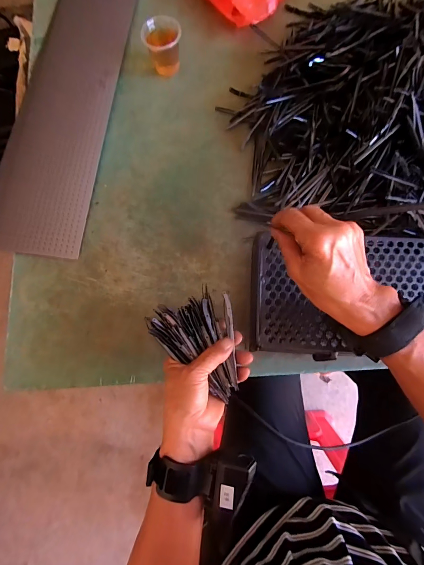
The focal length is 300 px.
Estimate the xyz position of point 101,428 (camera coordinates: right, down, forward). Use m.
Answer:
(-0.347, 0.457, 0.945)

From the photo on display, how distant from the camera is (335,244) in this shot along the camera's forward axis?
246 millimetres

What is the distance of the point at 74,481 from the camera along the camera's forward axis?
0.91 metres

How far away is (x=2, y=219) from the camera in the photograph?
18.58 inches

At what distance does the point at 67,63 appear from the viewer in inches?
21.04

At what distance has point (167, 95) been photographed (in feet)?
1.74

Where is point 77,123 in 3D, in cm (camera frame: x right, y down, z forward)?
(-22.9, -27.1, 51.4)

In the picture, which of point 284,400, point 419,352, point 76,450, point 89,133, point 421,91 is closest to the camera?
point 419,352

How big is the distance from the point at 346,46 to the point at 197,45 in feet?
0.85

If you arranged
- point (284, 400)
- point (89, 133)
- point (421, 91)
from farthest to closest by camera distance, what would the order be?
point (89, 133)
point (284, 400)
point (421, 91)

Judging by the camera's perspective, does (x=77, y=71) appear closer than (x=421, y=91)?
No

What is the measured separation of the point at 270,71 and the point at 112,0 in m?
0.35

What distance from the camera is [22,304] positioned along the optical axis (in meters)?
0.46

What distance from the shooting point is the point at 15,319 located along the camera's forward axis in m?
0.45

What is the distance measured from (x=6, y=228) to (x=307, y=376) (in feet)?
2.83

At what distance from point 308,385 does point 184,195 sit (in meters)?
0.73

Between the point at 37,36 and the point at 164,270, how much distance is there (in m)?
0.54

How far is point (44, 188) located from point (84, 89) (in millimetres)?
194

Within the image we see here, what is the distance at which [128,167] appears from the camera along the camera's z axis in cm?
50.3

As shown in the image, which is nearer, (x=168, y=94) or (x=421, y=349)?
(x=421, y=349)

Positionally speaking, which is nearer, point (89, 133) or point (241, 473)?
point (241, 473)

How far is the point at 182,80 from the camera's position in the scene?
0.53 metres

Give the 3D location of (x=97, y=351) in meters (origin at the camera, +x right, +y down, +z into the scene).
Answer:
(-0.166, 0.099, 0.437)
